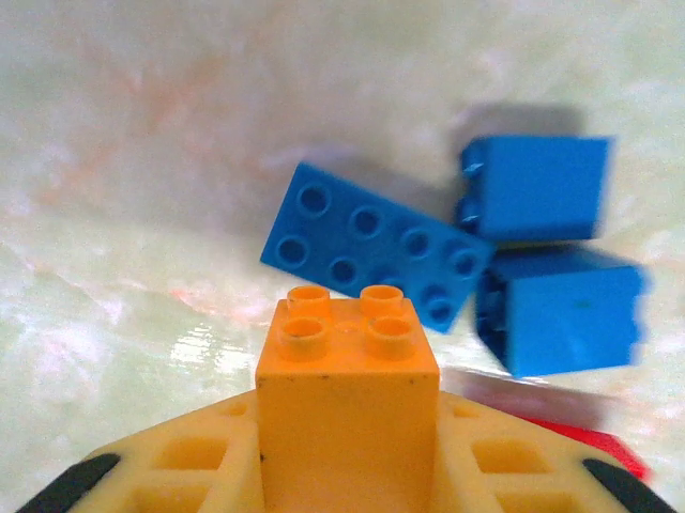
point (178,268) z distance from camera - 14.3 cm
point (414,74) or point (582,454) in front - point (582,454)
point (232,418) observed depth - 7.6 cm
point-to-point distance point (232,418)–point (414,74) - 11.1 cm
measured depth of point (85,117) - 12.9 cm
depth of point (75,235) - 13.8 cm
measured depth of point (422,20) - 12.8 cm
